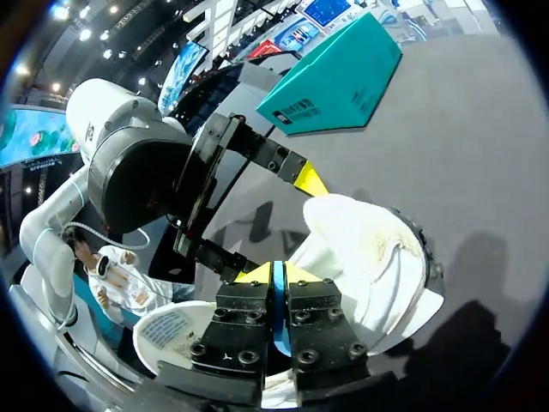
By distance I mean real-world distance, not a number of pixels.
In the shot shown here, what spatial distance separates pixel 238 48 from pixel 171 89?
2824mm

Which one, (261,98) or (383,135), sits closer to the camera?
(383,135)

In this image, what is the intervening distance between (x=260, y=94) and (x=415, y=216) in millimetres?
2594

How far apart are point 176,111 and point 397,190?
8.918 feet

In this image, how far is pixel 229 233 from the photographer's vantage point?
1.744ft

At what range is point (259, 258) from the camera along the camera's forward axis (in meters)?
0.320

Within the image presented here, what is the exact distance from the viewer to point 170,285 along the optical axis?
98.2 cm

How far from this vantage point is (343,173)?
0.262 meters

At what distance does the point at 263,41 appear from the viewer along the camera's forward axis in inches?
193.37

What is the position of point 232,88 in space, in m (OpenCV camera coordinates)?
(-0.672, -1.580, 2.249)

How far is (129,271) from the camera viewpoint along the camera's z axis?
0.866m

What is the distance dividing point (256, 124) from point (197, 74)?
15.477 feet

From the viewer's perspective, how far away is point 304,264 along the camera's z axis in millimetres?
125

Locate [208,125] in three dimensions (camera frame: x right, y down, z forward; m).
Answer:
(-0.050, -0.051, 0.116)

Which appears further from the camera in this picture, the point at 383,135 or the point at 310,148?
the point at 310,148

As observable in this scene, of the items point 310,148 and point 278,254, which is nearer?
point 278,254

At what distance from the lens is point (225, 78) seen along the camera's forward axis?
215.2cm

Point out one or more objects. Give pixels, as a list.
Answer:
- insole (276,296)
- heel collar (369,249)
